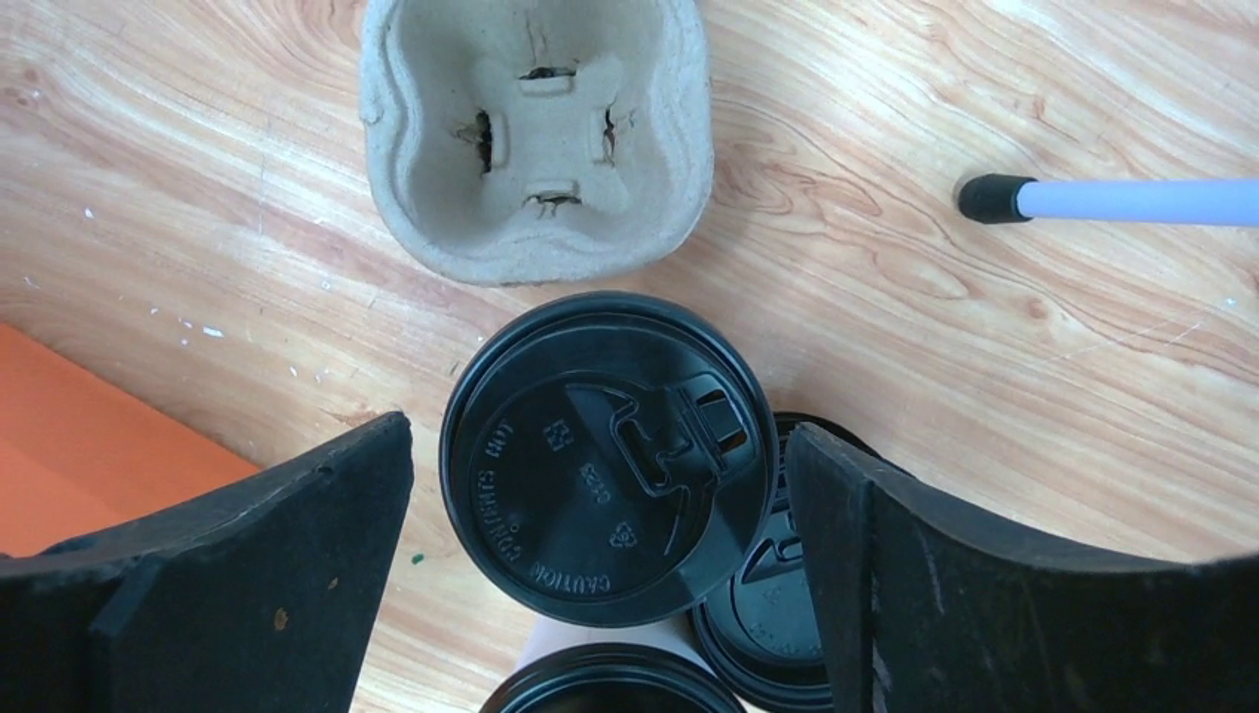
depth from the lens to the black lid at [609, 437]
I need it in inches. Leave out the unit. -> 5.8
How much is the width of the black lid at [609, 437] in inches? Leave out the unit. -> 3.1
